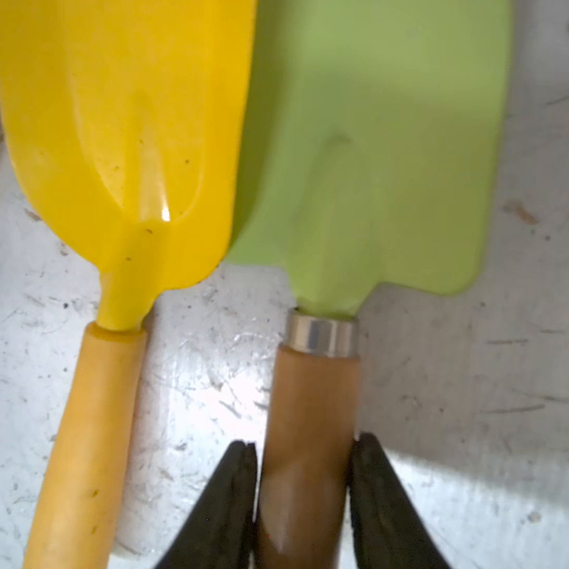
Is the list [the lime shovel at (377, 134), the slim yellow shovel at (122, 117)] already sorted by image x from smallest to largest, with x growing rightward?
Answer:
No
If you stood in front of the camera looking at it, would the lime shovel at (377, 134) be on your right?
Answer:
No
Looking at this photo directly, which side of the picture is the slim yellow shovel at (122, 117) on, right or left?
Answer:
Left
